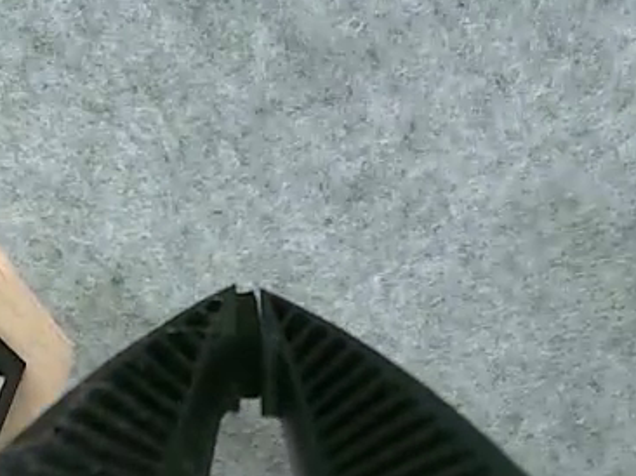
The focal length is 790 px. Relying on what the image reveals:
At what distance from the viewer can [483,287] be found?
25.9cm

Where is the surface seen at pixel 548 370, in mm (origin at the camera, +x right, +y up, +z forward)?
(78, -45, 274)

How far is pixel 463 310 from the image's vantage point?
0.863 ft

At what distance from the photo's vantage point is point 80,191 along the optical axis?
0.24 metres

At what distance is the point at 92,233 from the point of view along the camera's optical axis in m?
0.25

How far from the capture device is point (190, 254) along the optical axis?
0.25m

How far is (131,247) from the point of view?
9.83 inches

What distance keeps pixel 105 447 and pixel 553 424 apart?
0.23 metres

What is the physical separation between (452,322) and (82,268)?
121mm

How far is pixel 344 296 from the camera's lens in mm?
261

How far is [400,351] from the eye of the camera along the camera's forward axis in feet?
0.90

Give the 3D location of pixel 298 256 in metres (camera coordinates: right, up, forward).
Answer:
(-0.006, -0.006, 0.254)

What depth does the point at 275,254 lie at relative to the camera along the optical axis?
0.25 metres

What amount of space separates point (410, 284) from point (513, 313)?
36 mm

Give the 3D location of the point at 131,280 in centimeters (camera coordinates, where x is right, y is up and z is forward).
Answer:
(-6.0, -1.3, 25.6)

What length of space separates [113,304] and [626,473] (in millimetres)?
192
